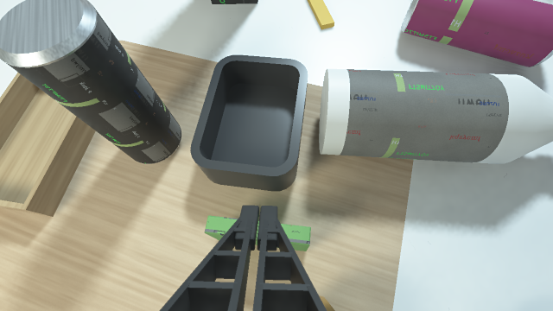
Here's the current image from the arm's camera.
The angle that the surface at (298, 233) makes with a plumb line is 90°.
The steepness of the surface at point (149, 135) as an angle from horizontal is 90°.
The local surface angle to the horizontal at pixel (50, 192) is 90°.
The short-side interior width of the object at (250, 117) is 7.1 cm.
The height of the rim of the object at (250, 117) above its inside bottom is 3.2 cm.
